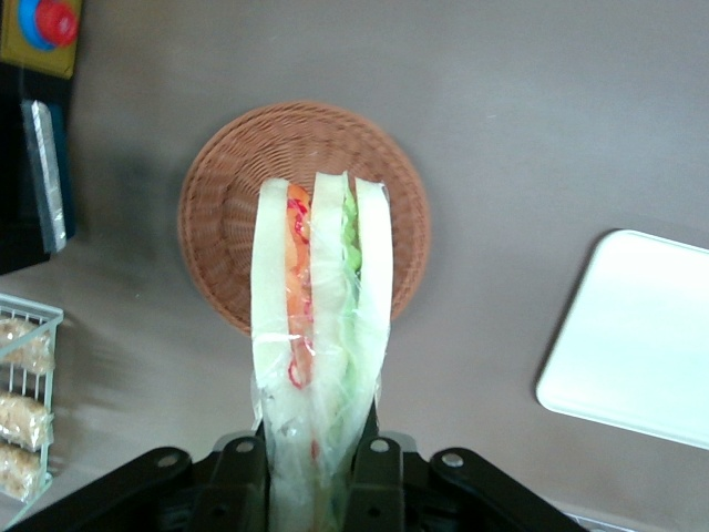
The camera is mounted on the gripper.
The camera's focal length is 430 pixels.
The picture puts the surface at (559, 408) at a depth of 59.9 centimetres.
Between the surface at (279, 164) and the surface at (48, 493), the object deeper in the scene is the surface at (48, 493).
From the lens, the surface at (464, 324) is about 57.7 centimetres away.
